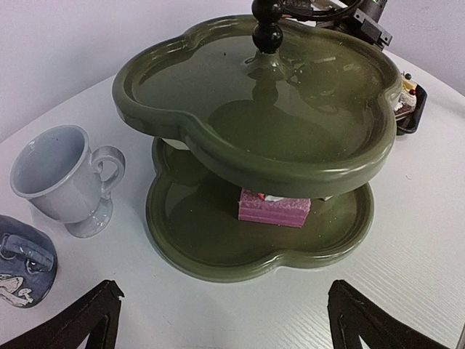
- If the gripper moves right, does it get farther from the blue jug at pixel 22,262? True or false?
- true
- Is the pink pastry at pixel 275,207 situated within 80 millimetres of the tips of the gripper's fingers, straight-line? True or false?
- false
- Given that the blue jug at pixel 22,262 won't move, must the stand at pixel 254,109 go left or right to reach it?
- left
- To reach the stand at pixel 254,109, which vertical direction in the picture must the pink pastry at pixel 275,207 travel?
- up
